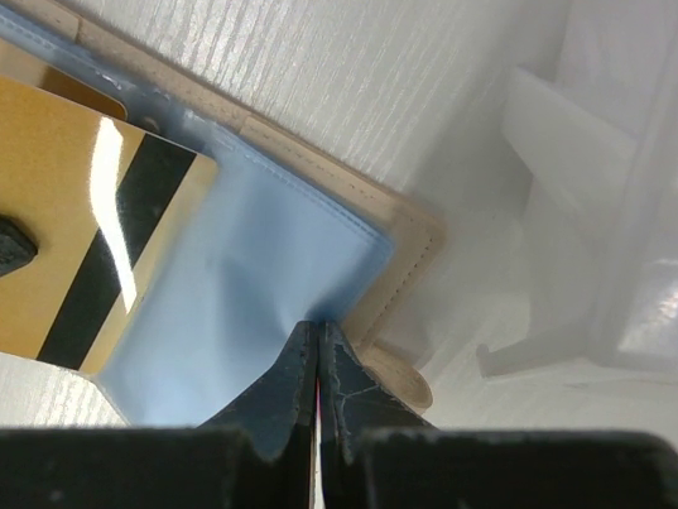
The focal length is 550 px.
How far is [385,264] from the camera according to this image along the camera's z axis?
141 millimetres

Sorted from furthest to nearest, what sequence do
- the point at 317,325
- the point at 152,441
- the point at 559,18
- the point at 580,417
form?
1. the point at 580,417
2. the point at 317,325
3. the point at 559,18
4. the point at 152,441

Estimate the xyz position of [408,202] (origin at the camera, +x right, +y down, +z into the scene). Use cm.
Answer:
(1.7, -1.3, 13.6)

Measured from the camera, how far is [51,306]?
14.2cm

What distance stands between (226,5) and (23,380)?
0.14 metres

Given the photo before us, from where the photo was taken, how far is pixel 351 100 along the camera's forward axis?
128mm

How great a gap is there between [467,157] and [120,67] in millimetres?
85

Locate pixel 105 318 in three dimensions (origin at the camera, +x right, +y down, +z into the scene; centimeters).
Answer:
(-6.5, 1.8, 15.0)

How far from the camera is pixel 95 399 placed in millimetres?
177

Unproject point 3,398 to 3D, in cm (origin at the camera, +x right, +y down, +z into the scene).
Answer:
(-11.4, 4.9, 18.0)

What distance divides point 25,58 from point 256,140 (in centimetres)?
5.9

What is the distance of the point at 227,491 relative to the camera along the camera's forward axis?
0.106 feet

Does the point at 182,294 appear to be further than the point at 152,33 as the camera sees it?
Yes

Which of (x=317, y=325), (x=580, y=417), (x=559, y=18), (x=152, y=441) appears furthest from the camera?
(x=580, y=417)

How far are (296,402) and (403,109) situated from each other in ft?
0.24

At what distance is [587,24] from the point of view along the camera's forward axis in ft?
0.38

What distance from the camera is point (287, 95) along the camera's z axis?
129 millimetres

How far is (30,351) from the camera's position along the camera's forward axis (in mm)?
147

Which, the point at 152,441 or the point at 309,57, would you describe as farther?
the point at 309,57

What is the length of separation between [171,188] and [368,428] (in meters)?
0.08

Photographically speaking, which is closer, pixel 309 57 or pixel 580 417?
pixel 309 57

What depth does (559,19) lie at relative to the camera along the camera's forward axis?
11.7cm

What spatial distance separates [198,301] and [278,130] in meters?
0.05
